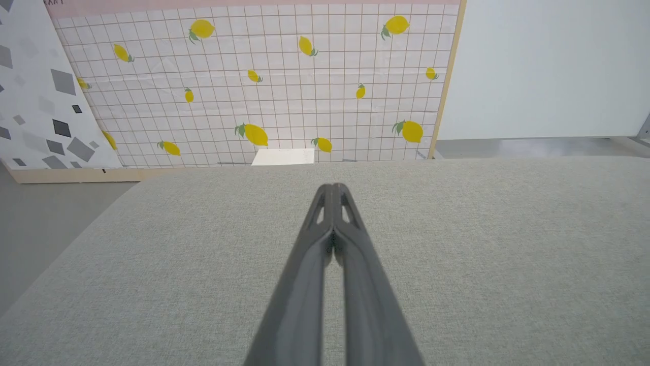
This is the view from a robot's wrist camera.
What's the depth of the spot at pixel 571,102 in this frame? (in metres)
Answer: About 1.081 m.
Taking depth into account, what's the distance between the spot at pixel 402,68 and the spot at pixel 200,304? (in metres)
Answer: About 0.845 m.
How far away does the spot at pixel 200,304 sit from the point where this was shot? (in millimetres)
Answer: About 227 mm.
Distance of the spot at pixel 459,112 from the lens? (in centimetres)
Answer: About 110.1 cm.
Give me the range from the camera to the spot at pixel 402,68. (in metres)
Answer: About 0.820 m.
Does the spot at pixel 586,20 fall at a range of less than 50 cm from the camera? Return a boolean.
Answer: False
